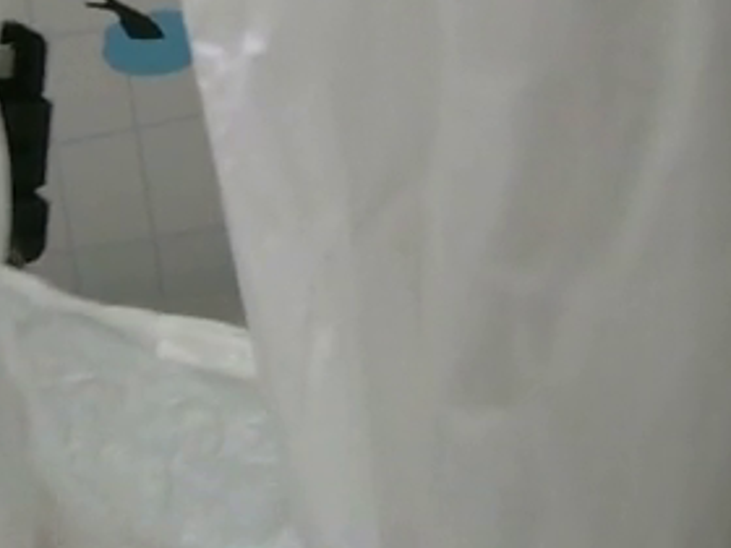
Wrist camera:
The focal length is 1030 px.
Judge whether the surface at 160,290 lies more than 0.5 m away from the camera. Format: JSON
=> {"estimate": true}
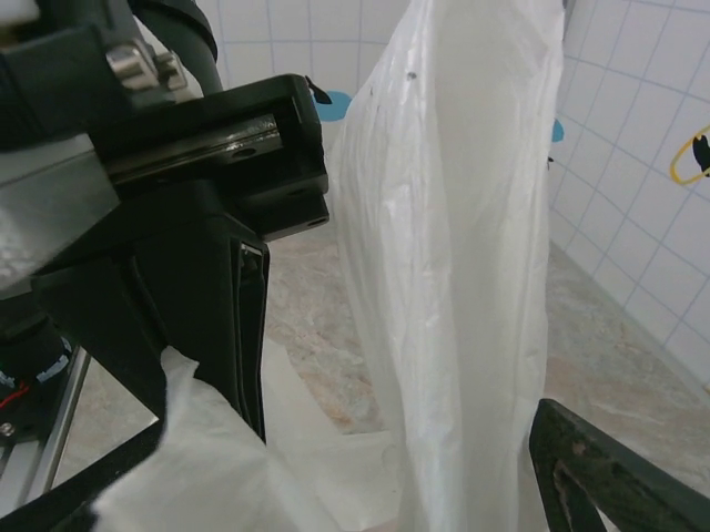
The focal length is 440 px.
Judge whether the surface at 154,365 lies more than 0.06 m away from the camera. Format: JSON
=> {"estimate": true}
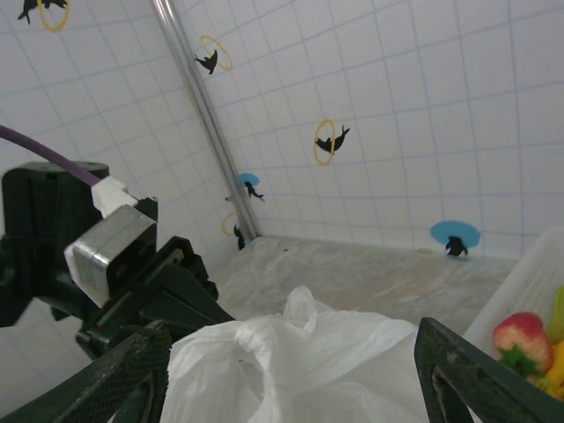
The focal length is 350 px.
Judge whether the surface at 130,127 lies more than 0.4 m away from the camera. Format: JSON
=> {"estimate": true}
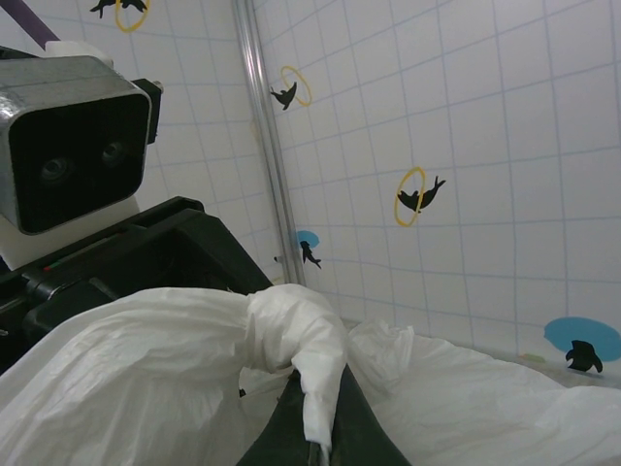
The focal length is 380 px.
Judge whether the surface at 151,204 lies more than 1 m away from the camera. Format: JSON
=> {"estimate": false}
